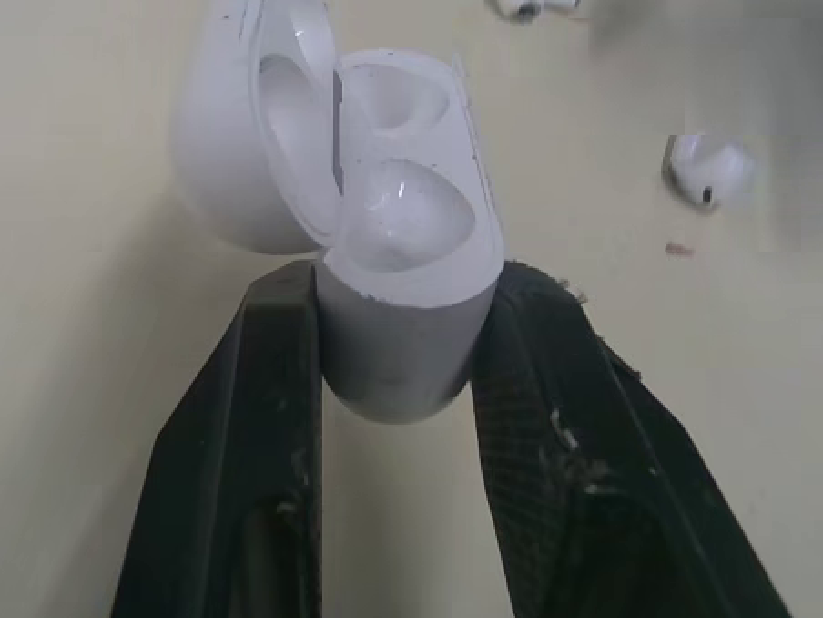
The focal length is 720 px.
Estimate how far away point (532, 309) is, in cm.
7.5
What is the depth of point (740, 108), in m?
0.230
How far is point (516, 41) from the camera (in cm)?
23.3
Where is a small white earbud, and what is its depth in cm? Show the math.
Pixel: (709, 168)
Opposite edges: (667, 162), (749, 183)
Size in the image = √((749 − 667)² + (183 − 162)²) = 85 px
Physical size ≈ 2.5 cm
Depth = focal length × physical size / size in the image = 720 × 2.5 / 85 = 21.2 cm
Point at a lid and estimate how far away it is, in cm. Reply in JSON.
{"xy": [255, 121], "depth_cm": 7.0}
